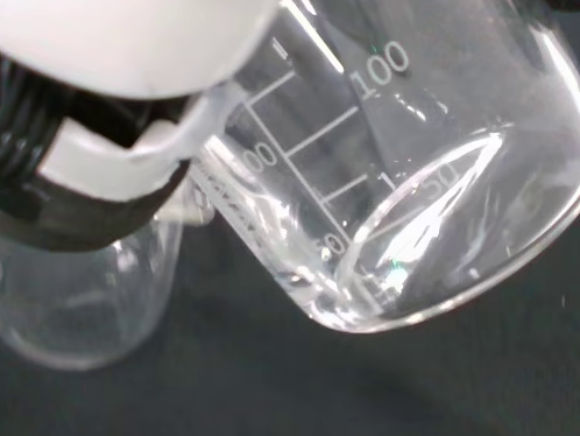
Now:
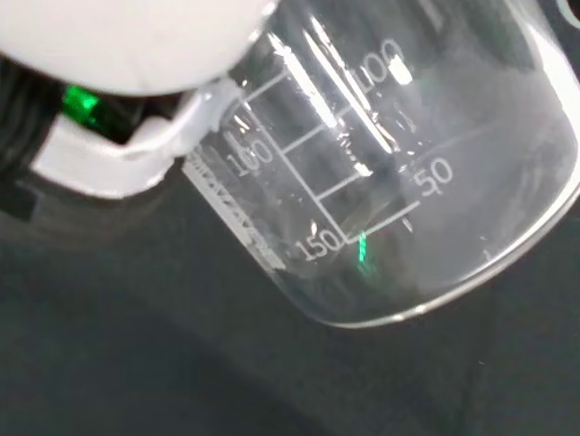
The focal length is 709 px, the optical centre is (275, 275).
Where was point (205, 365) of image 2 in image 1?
[386, 378]
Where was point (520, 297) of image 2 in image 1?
out of view
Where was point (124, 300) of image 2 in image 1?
[296, 318]
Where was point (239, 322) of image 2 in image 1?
[416, 332]
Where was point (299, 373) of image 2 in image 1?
[490, 381]
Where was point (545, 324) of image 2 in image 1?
out of view
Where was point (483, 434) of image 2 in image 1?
out of view
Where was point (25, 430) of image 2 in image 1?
out of view
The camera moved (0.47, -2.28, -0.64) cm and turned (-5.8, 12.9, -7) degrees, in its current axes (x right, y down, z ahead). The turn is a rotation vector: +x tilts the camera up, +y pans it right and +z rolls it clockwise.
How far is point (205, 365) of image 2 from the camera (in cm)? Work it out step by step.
Same point in image 1: (386, 378)
Lens distortion: small
Without the rotation = (386, 378) rotated by (5.8, -12.9, 7) degrees = (217, 308)
Parallax in y = 308 - 365 = -57 px
Pixels from centre = 308 - 275 = 33 px
Depth = (focal length × move down - pixels from centre × move ahead) / parallax = (709 × (-2.28) - 33 × (-0.64)) / (-57) = (-1616.52 - (-21.12)) / (-57) = -1595.4 / (-57) = 28.0 cm
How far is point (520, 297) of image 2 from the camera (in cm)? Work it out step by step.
Same point in image 1: out of view, so can't triangulate
Depth by eye ≈ 37.2 cm
